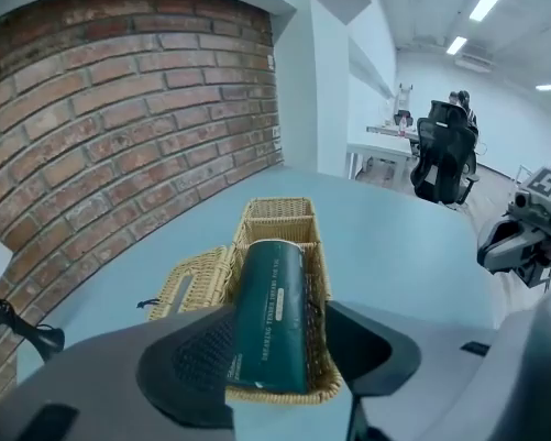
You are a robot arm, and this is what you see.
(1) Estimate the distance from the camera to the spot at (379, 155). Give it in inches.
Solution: 40.8in
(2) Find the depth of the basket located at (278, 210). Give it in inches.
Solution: 13.3in
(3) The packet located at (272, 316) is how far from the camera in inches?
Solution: 5.1in
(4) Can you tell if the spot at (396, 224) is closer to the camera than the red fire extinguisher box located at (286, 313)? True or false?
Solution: Not found
